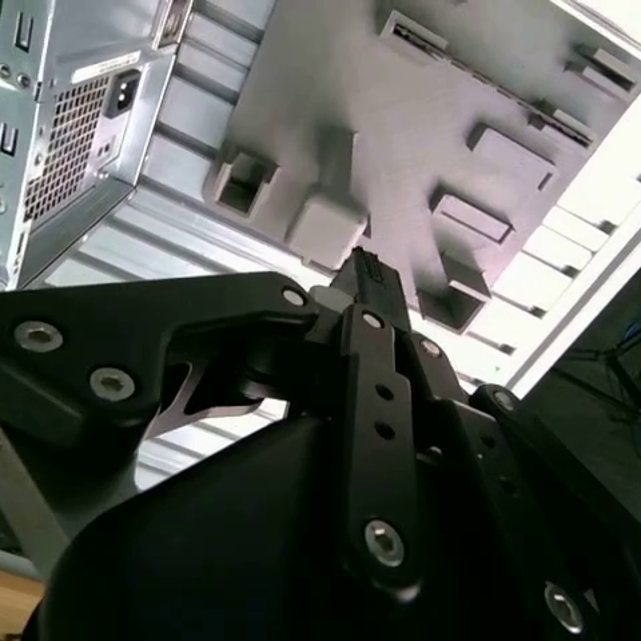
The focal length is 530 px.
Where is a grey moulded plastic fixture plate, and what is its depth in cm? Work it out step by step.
Location: (421, 134)
Edge pixels: (259, 51), (560, 194)
Size in the image = sqrt((560 - 259)^2 + (194 - 51)^2) = 333 px
True size: about 21.4 cm
Depth = focal length * true size / size in the image = 530 * 21.4 / 333 = 34.1 cm
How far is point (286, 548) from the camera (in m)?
0.067
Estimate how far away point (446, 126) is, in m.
0.333
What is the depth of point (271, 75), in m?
0.324
